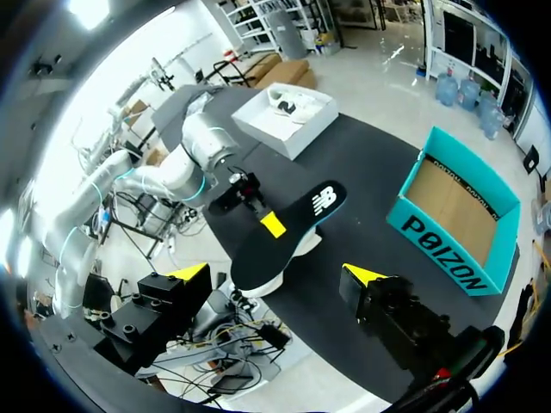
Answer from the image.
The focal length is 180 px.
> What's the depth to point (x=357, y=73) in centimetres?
194
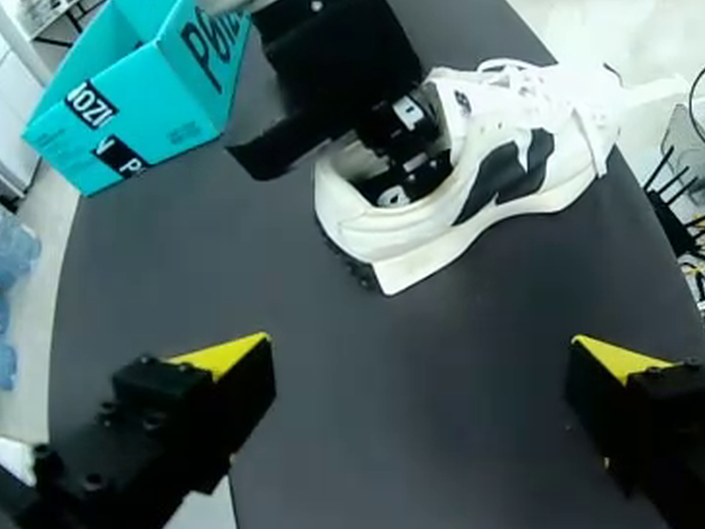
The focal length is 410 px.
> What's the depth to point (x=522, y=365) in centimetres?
27
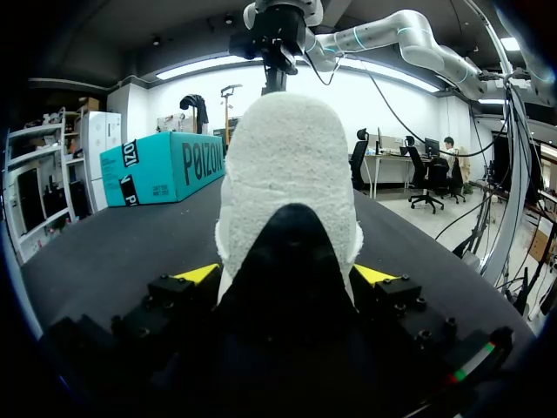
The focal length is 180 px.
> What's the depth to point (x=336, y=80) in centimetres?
265
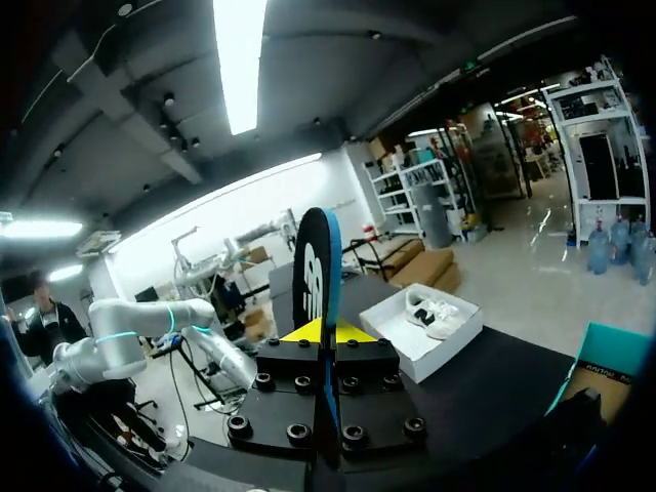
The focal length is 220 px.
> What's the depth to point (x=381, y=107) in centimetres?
376
